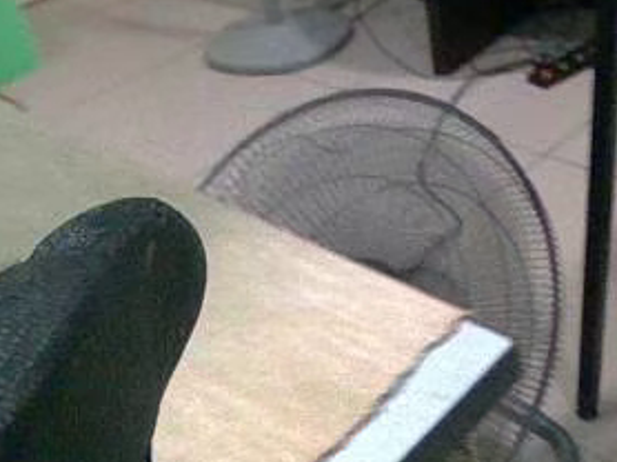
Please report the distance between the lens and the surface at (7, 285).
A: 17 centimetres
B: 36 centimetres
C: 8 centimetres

C

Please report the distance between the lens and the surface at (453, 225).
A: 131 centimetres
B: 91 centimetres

B

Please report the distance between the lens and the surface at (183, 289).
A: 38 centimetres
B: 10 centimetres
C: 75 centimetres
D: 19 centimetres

B

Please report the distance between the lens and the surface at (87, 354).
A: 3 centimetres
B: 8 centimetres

B

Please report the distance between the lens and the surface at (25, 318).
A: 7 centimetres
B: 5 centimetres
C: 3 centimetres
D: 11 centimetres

A

